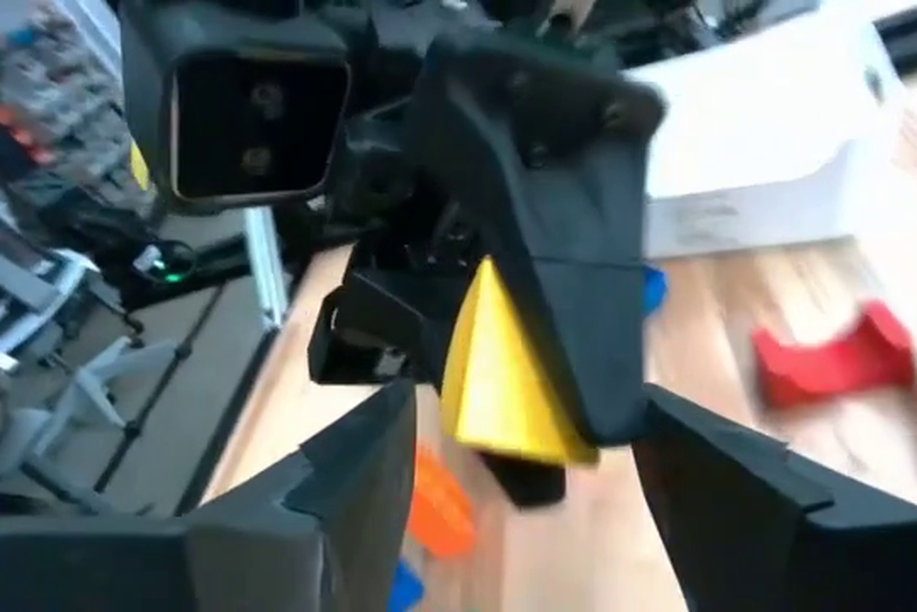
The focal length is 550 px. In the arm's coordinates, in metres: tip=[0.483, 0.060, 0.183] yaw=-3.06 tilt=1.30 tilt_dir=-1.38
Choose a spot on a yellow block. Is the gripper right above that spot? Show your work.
Yellow block: pixel (503, 410)
Where the gripper would land: (530, 402)
Gap right in the image ≈ -0.003 m
Gap up in the image ≈ -0.005 m
Image right, in the arm's axes = (cos(yaw), sin(yaw)) = (cos(-3.06), sin(-3.06)) = (-0.997, -0.082)
Image up, in the arm's axes = (-sin(yaw), cos(yaw)) = (0.082, -0.997)
Move = gap right × image right + gap up × image up = -0.003 × (-0.997, -0.082) + (-0.005) × (0.082, -0.997) = (0.003, 0.005) m
New position = tip + move = (0.483, 0.060) + (0.003, 0.005) = (0.486, 0.065) m
Length of the move = √(0.003² + 0.005²) = 0.006 m
Lined up (within 0.02 m)? 0.006 < 0.02, so yes
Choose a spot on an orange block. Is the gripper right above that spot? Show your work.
Orange block: pixel (442, 512)
Where the gripper would land: (530, 402)
Gap right in the image ≈ -0.083 m
Gap up in the image ≈ 0.075 m (measured in the arm's xy plane; from this camera angle, the point appears below the landing spot)
Image right, in the arm's axes = (cos(yaw), sin(yaw)) = (cos(-3.06), sin(-3.06)) = (-0.997, -0.082)
Image up, in the arm's axes = (-sin(yaw), cos(yaw)) = (0.082, -0.997)
Move = gap right × image right + gap up × image up = -0.083 × (-0.997, -0.082) + 0.075 × (0.082, -0.997) = (0.089, -0.068) m
New position = tip + move = (0.483, 0.060) + (0.089, -0.068) = (0.572, -0.008) m
Length of the move = √(0.089² + (-0.068)²) = 0.112 m
Lined up (within 0.02 m)? 0.112 ≥ 0.02, so no
